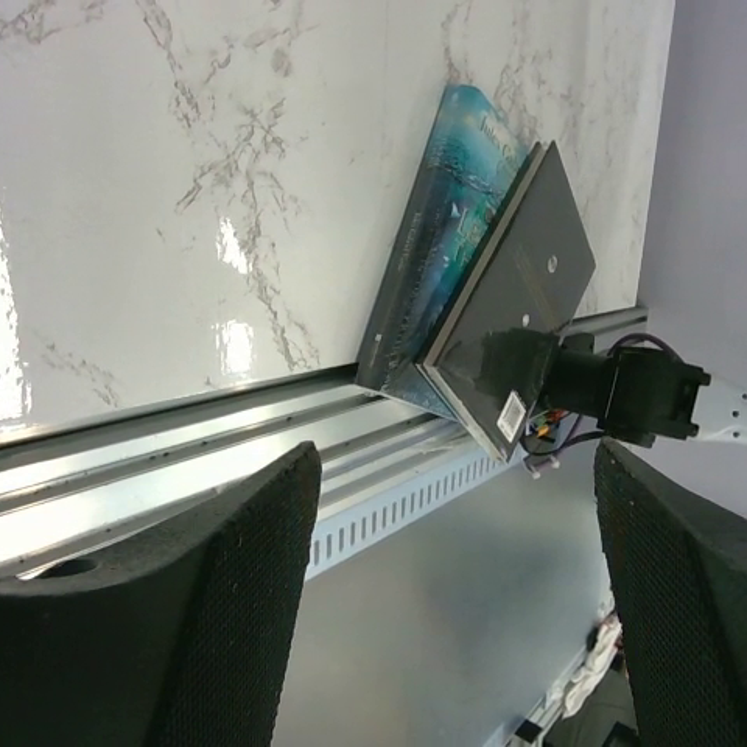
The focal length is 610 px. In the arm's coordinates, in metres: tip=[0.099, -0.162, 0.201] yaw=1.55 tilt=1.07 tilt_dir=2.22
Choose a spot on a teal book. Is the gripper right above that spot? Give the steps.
Teal book: pixel (473, 156)
Spot straight below the gripper: (76, 341)
Error right in the image ≈ 0.257 m
Error up in the image ≈ 0.081 m
Image right, in the arm's axes = (cos(yaw), sin(yaw)) = (cos(1.55), sin(1.55)) = (0.021, 1.000)
Image up, in the arm's axes = (-sin(yaw), cos(yaw)) = (-1.000, 0.021)
Move = error right × image right + error up × image up = 0.257 × (0.021, 1.000) + 0.081 × (-1.000, 0.021) = (-0.076, 0.259) m
New position = tip + move = (0.099, -0.162) + (-0.076, 0.259) = (0.023, 0.097) m
Length of the move = √((-0.076)² + 0.259²) = 0.270 m
Lined up (within 0.02 m)? 0.270 ≥ 0.02, so no
